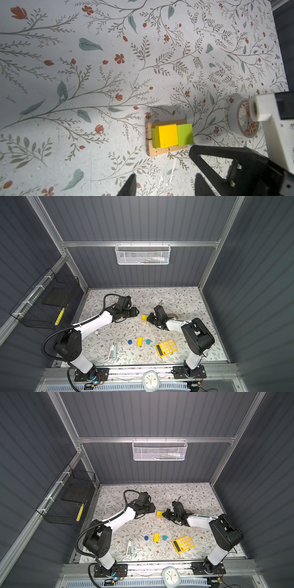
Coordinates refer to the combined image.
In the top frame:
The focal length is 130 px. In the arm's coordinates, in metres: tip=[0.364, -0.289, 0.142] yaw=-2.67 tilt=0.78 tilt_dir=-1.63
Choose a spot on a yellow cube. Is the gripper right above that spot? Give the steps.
Yellow cube: pixel (168, 136)
Spot straight below the gripper: (127, 156)
Offset right in the picture ~ 0.048 m
Offset up in the picture ~ 0.028 m
Picture right, in the arm's axes = (cos(yaw), sin(yaw)) = (cos(-2.67), sin(-2.67)) = (-0.891, -0.454)
Picture up, in the arm's axes = (-sin(yaw), cos(yaw)) = (0.454, -0.891)
Move = offset right * picture right + offset up * picture up = 0.048 * (-0.891, -0.454) + 0.028 * (0.454, -0.891) = (-0.030, -0.047) m
Target = tip + move = (0.364, -0.289) + (-0.030, -0.047) = (0.334, -0.336) m
Distance to move = sqrt((-0.030)**2 + (-0.047)**2) = 0.056 m
Lined up (within 0.02 m)? 0.056 >= 0.02, so no
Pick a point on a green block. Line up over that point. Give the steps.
Green block: pixel (184, 134)
Spot straight below the gripper: (127, 156)
Offset right in the picture ~ 0.078 m
Offset up in the picture ~ 0.031 m
Picture right, in the arm's axes = (cos(yaw), sin(yaw)) = (cos(-2.67), sin(-2.67)) = (-0.891, -0.454)
Picture up, in the arm's axes = (-sin(yaw), cos(yaw)) = (0.454, -0.891)
Move = offset right * picture right + offset up * picture up = 0.078 * (-0.891, -0.454) + 0.031 * (0.454, -0.891) = (-0.055, -0.063) m
Target = tip + move = (0.364, -0.289) + (-0.055, -0.063) = (0.309, -0.352) m
Distance to move = sqrt((-0.055)**2 + (-0.063)**2) = 0.084 m
Lined up before moving (within 0.02 m)? 0.084 >= 0.02, so no
